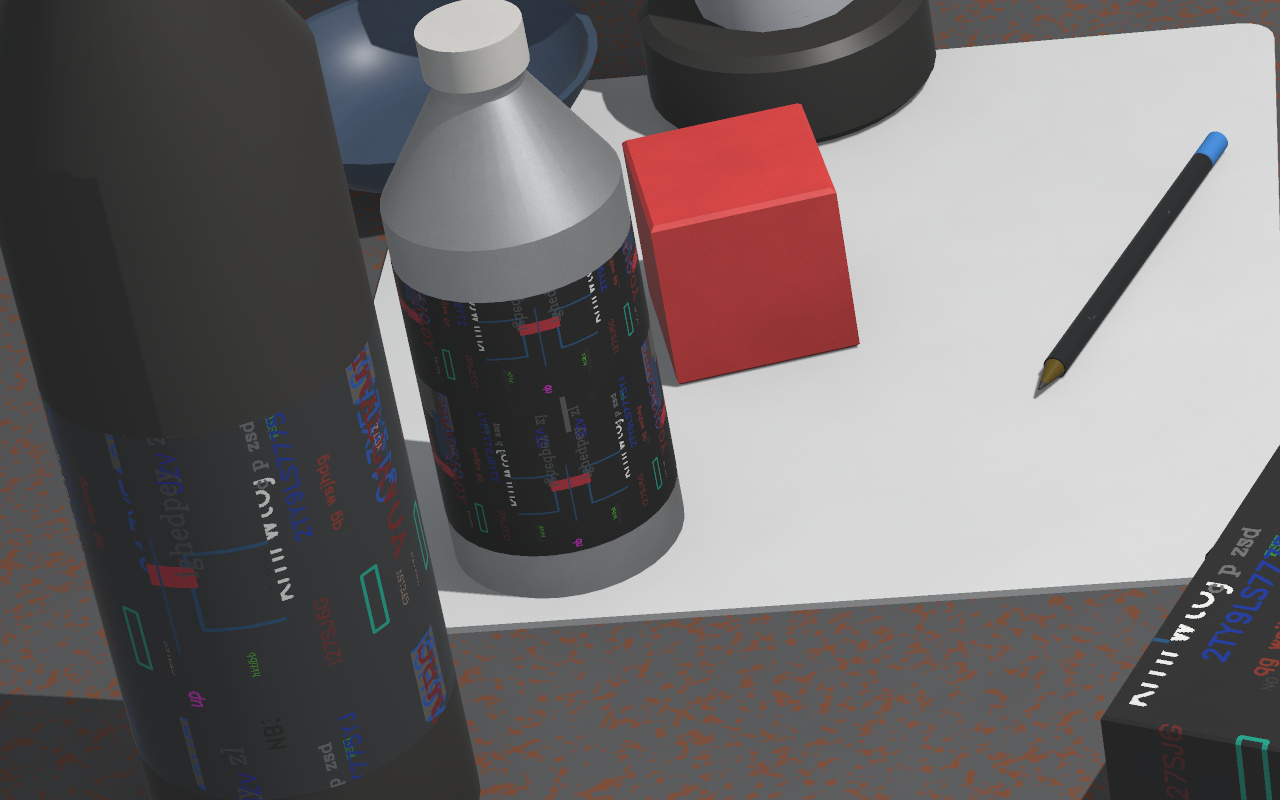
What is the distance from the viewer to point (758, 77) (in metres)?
1.502

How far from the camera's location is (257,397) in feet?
3.742

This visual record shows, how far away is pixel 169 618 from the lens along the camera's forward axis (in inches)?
46.35

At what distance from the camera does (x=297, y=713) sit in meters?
1.190

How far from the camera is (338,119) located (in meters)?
1.572

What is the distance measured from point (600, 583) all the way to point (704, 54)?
0.821 ft

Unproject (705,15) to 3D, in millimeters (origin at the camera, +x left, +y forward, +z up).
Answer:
(-22, 1528, 127)

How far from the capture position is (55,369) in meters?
1.148

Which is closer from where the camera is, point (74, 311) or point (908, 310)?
point (74, 311)

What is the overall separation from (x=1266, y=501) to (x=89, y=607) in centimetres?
37.2

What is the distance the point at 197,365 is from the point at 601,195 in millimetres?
180

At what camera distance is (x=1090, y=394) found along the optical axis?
1371 millimetres

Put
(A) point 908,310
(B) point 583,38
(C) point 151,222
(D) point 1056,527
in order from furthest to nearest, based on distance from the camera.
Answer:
1. (B) point 583,38
2. (A) point 908,310
3. (D) point 1056,527
4. (C) point 151,222

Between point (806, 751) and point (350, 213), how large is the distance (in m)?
0.207

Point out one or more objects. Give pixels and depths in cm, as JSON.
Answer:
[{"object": "cube", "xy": [741, 243], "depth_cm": 138.6}]

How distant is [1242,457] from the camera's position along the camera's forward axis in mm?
1331

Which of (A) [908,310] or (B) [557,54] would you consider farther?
(B) [557,54]

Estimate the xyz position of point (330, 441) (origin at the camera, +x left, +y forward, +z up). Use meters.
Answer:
(0.078, 1.159, -0.010)
